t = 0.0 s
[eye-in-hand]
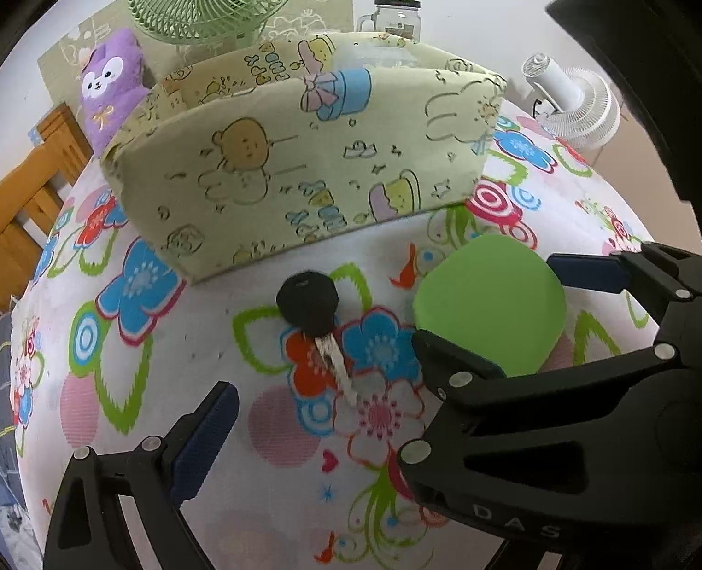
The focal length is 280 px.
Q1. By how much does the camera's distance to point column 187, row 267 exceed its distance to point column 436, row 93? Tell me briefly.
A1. Approximately 3.6 cm.

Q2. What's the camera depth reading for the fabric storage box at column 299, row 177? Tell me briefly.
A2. Close to 11.8 cm.

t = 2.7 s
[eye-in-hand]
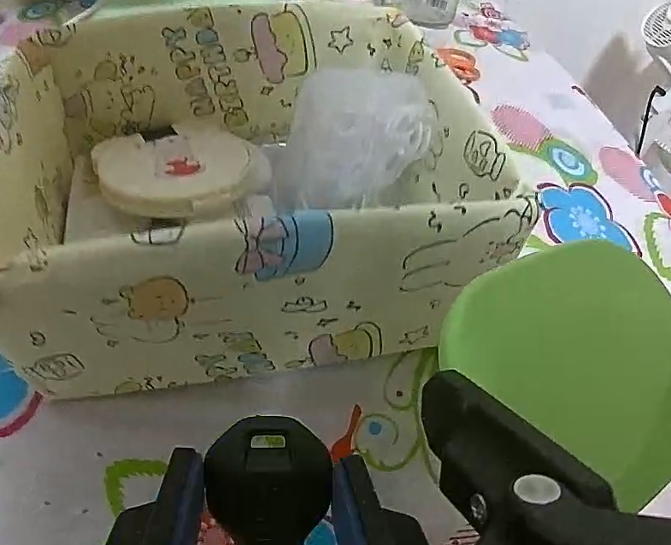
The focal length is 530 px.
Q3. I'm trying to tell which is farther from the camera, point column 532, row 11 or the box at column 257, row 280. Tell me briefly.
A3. Point column 532, row 11, it's more distant.

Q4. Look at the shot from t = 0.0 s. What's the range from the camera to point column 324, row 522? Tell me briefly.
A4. Point column 324, row 522 sits about 9.0 cm away.

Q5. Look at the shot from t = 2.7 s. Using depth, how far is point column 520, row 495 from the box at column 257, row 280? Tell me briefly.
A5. 10.7 cm or so.

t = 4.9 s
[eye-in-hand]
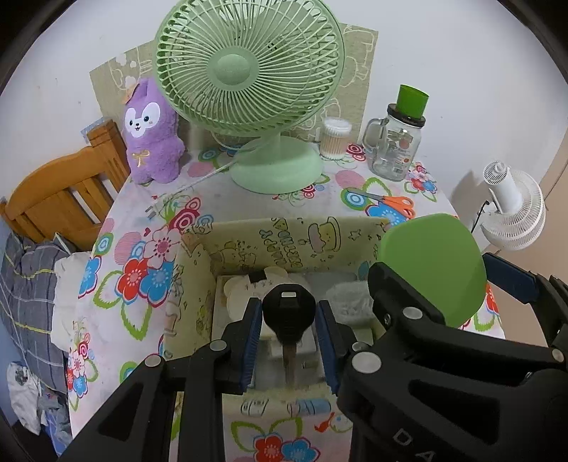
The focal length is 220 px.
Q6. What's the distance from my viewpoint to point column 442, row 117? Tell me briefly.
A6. Estimated at 37.6 cm.

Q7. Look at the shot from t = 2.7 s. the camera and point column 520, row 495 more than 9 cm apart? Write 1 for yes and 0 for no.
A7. 0

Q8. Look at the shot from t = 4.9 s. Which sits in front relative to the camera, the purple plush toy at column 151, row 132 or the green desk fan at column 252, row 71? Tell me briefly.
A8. The green desk fan is nearer.

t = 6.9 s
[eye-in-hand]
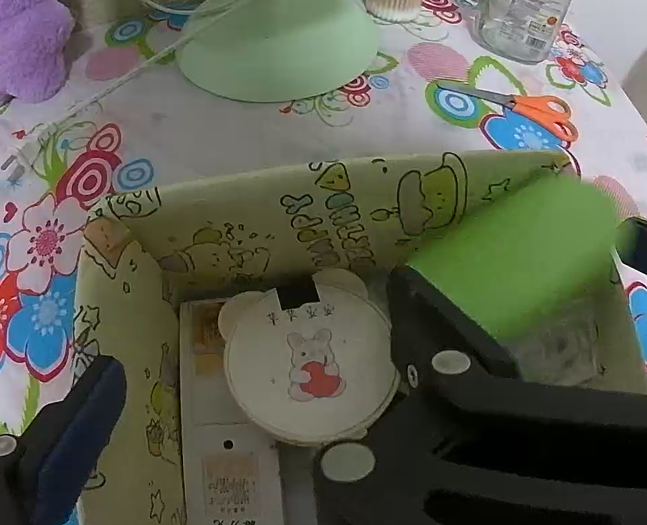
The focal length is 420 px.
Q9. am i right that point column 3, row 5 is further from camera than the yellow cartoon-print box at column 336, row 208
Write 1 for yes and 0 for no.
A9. 1

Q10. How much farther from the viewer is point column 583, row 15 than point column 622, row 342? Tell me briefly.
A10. My estimate is 30.8 cm.

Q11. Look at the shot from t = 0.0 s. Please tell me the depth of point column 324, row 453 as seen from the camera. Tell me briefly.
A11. Close to 10.7 cm.

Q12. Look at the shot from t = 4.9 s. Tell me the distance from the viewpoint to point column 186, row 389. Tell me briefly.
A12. It's roughly 4.9 cm from the lens.

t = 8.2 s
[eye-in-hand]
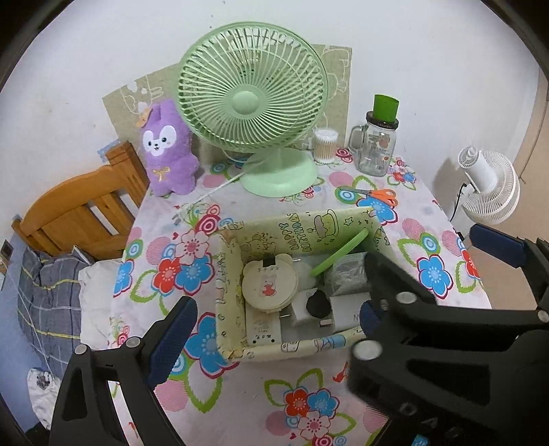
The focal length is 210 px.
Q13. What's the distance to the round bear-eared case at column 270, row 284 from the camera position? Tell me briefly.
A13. 25.8 cm.

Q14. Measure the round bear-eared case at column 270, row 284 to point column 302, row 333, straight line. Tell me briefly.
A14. Just about 7.8 cm.

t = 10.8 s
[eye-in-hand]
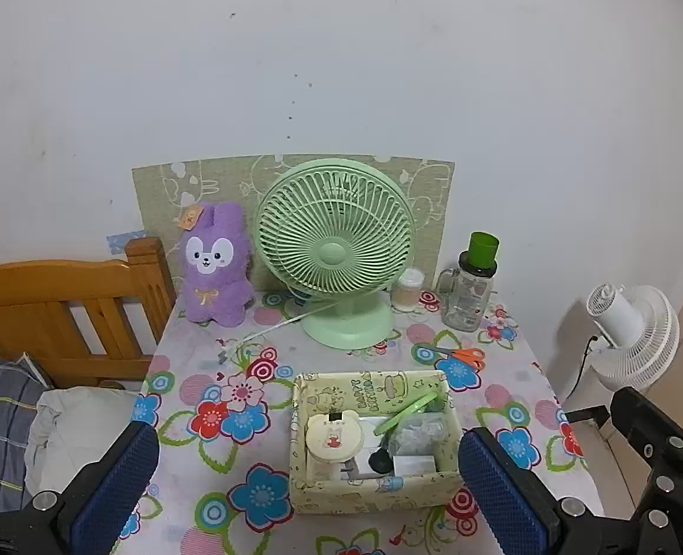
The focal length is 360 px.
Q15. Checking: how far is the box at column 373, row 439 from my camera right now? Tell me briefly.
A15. Depth: 44.0 cm.

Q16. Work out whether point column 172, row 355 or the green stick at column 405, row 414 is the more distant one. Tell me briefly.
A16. Point column 172, row 355 is the farther one.

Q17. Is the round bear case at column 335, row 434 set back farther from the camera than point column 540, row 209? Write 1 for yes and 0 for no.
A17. 0

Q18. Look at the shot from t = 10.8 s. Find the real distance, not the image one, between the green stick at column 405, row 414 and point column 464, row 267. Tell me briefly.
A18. 30.4 cm

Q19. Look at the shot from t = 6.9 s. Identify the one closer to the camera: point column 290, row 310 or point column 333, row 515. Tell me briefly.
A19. Looks like point column 333, row 515.

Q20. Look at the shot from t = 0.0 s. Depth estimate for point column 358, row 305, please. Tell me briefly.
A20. Approximately 14.4 cm.

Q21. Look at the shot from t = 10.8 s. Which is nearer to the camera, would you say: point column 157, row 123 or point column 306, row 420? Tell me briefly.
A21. Going with point column 306, row 420.

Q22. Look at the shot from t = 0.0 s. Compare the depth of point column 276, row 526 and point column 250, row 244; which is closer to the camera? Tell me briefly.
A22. It looks like point column 276, row 526 is nearer.

